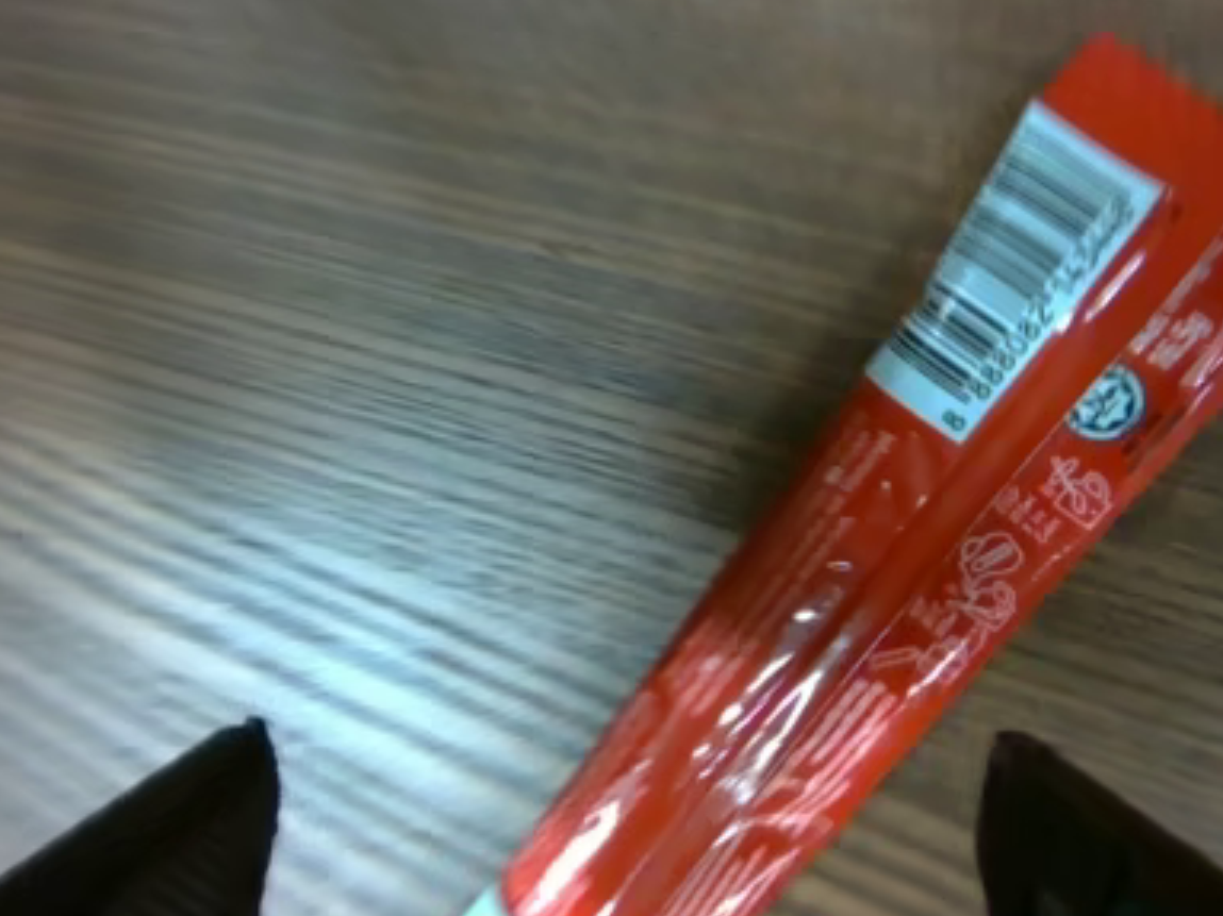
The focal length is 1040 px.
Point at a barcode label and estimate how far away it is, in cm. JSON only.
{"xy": [1064, 199], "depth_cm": 10.6}
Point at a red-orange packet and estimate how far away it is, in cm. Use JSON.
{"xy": [1157, 244], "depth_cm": 10.4}
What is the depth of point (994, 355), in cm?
10.8
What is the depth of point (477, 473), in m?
0.138
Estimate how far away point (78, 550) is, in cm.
16.2
